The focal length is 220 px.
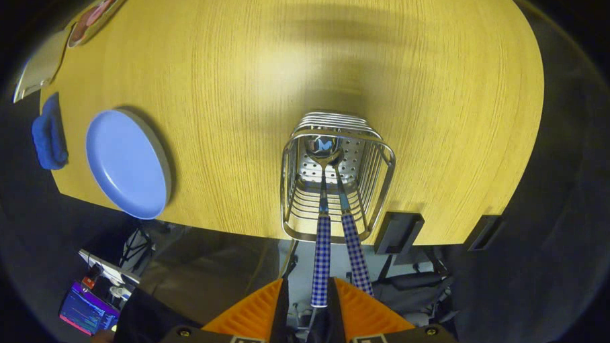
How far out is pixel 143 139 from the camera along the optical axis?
10.43 inches

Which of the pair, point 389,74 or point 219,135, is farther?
point 219,135

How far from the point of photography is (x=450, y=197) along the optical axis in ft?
0.875

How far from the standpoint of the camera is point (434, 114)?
0.223 metres

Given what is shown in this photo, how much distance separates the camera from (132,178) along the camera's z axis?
299mm

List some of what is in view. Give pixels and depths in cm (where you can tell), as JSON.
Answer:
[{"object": "holder", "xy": [337, 176]}, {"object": "blue plate", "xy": [127, 163], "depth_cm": 28.7}, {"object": "spoon", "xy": [321, 260]}, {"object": "fork", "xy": [353, 248], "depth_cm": 16.3}]

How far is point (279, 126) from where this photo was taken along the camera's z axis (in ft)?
0.828

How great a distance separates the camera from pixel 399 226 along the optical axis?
0.279 meters

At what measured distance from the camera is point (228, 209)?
1.028ft

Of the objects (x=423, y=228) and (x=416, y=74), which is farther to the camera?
(x=423, y=228)

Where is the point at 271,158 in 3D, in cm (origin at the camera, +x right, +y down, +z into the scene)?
(-4.2, -1.9, 27.2)

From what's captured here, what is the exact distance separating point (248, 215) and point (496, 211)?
1.358 feet

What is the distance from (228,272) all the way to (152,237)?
1.330 m

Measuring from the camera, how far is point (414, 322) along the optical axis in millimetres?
597

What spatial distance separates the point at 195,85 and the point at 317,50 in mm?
152

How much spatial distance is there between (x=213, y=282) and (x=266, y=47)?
0.466m

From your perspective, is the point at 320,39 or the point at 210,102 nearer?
the point at 320,39

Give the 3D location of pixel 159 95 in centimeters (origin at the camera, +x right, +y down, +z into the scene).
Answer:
(-20.0, -12.8, 24.1)
